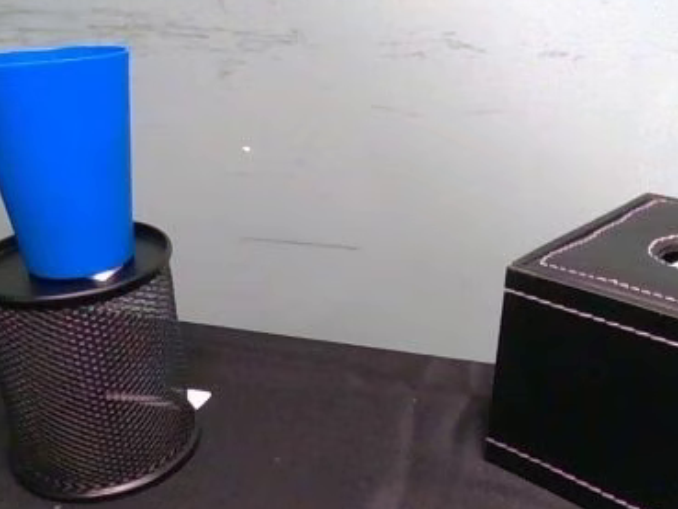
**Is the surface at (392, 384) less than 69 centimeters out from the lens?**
yes

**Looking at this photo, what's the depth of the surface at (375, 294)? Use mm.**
715 millimeters

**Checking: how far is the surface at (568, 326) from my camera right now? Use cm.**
27.9 centimeters

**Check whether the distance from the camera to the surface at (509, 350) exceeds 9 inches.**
yes

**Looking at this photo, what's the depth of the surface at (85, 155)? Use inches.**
10.3 inches

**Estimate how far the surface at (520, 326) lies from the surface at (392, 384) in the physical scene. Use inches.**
4.3 inches

